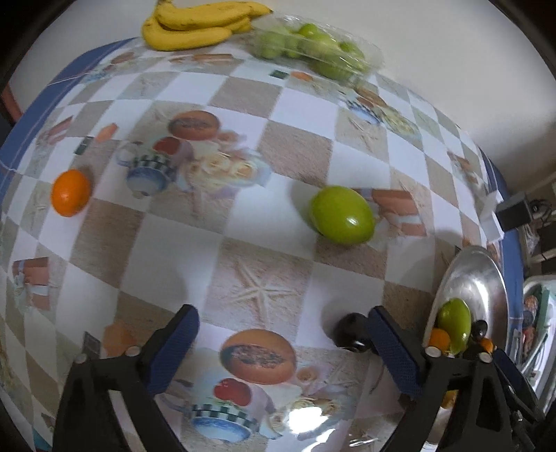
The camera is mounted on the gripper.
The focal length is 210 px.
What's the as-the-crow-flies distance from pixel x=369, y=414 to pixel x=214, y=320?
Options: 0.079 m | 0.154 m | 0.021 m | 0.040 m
0.154 m
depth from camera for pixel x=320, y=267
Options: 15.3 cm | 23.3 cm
15.3 cm
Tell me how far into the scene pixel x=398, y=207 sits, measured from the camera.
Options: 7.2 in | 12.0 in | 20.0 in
7.2 in
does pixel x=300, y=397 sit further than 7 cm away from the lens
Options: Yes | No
Yes
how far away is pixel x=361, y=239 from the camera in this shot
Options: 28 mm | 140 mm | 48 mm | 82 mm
140 mm
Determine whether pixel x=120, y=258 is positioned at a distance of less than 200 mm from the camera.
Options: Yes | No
Yes
